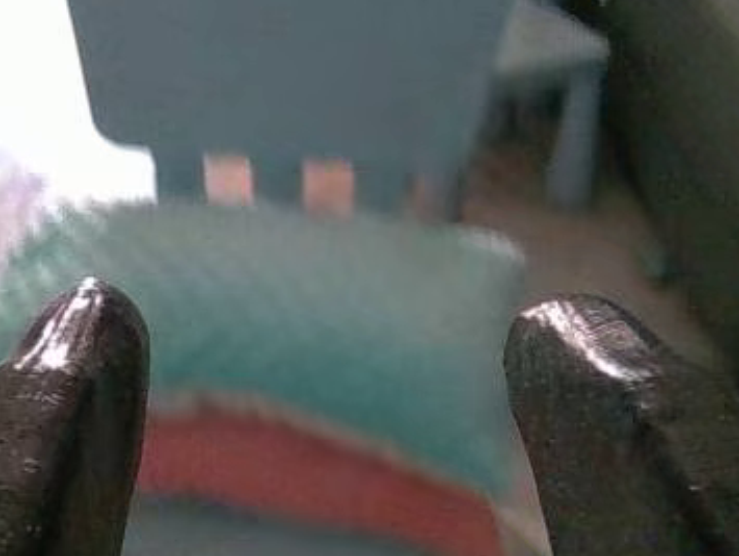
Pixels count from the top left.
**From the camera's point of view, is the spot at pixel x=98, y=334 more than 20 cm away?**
No

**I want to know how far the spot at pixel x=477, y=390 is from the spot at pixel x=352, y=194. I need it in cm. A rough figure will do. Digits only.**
25

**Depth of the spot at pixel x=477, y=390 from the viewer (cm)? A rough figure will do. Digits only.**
59

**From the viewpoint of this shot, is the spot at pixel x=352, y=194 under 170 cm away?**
Yes

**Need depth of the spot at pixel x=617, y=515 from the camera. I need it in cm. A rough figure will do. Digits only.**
8

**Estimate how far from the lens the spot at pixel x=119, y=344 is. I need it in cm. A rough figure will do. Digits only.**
9

